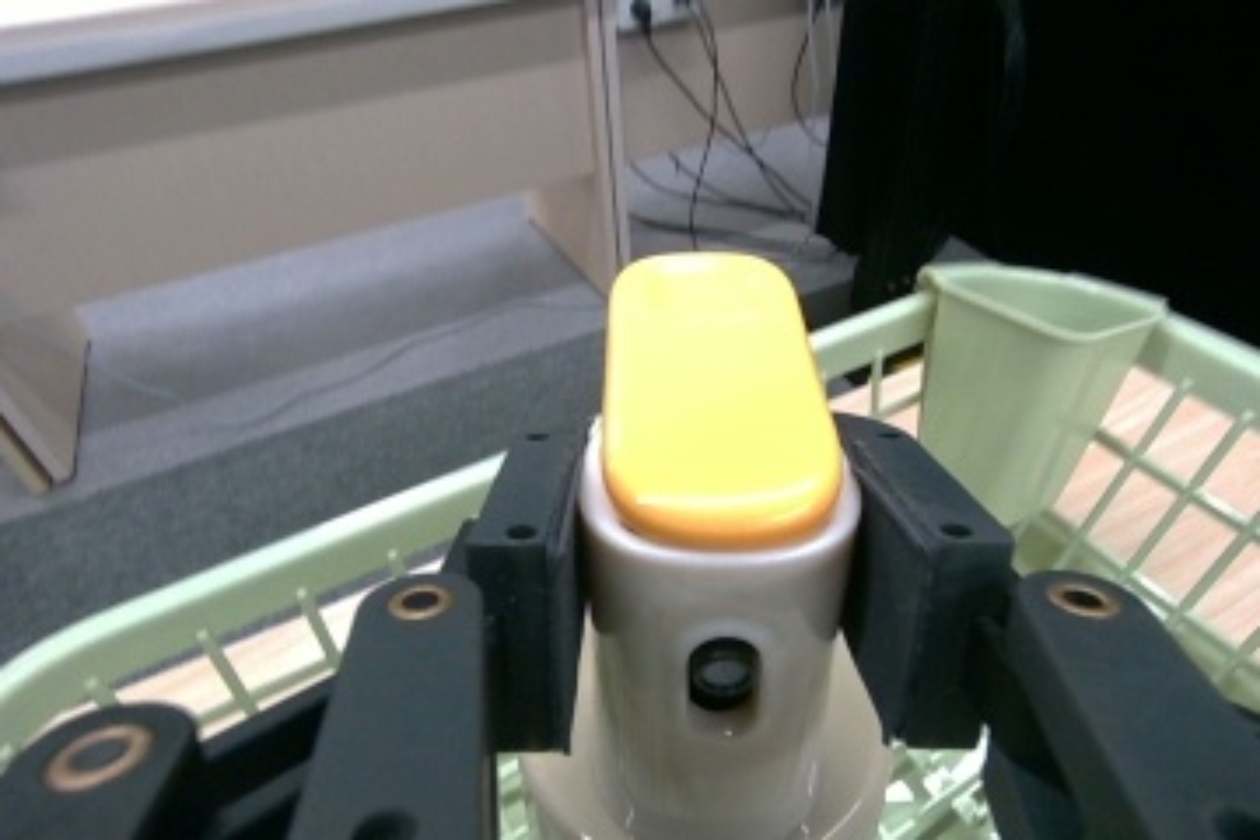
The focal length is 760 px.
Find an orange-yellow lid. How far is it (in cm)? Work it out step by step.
Pixel: (715, 400)
Edges: (603, 400), (824, 400)
Size in pixels = 824 - 603 = 221 px
True size ~ 2.6 cm
Depth = focal length * true size / size in pixels = 760 * 2.6 / 221 = 8.9 cm
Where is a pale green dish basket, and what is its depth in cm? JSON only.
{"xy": [257, 586], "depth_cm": 23.3}
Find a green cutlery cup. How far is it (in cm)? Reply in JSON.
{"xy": [1016, 397], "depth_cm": 28.9}
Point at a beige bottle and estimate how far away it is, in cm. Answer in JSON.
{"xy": [712, 673], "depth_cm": 8.6}
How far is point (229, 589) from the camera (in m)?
0.229
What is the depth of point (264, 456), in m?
1.477
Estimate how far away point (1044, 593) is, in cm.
7.0
